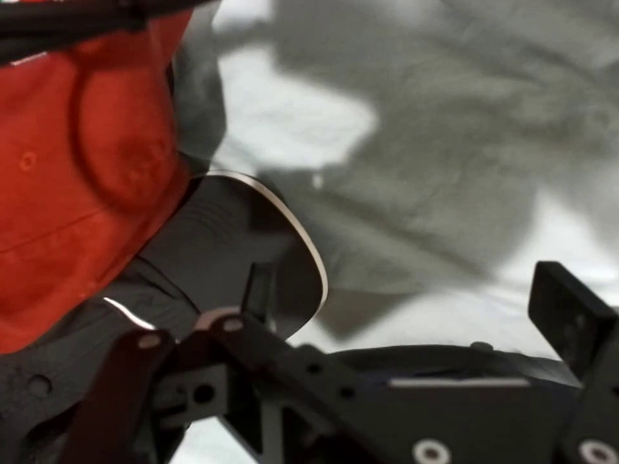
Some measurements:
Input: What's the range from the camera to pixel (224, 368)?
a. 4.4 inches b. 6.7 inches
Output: a
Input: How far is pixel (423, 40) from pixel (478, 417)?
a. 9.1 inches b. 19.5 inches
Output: a
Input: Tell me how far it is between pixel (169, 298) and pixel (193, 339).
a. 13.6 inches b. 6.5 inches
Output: b
